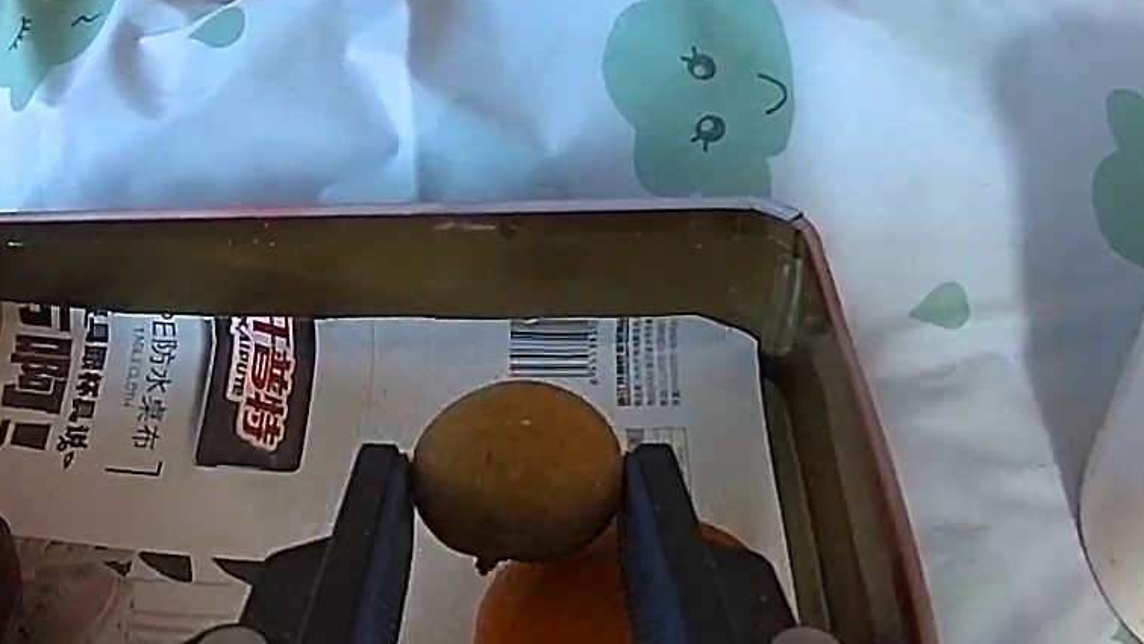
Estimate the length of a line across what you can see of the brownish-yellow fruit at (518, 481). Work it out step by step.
Actual size: about 2.3 cm
Edges: (503, 383), (530, 558)
Apparent size = sqrt((530 - 503)^2 + (558 - 383)^2) = 177 px
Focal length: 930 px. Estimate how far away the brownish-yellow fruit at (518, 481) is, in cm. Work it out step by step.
Depth = focal length * actual size / apparent size = 930 * 2.3 / 177 = 12.1 cm
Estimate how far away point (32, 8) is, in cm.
22.5
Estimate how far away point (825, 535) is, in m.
0.155
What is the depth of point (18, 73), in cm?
21.6
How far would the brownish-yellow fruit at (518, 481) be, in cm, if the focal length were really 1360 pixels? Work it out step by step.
Depth = focal length * actual size / apparent size = 1360 * 2.3 / 177 = 17.7 cm
